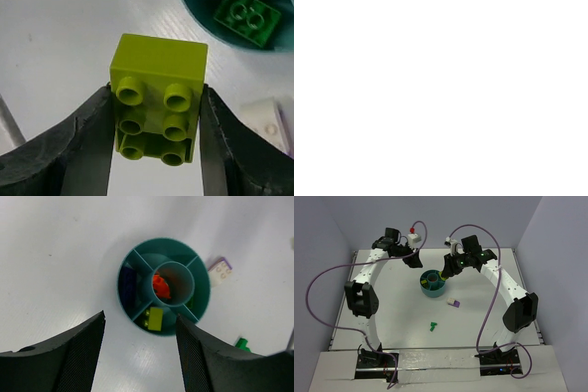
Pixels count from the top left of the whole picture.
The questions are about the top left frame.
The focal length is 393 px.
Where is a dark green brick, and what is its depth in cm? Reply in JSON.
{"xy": [247, 17], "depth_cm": 31.8}
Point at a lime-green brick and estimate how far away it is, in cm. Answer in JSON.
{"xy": [159, 71], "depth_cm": 12.7}
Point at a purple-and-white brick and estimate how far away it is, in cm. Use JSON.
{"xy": [267, 116], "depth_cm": 32.7}
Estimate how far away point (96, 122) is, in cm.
11.0
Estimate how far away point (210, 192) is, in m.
0.098
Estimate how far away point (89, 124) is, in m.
0.104
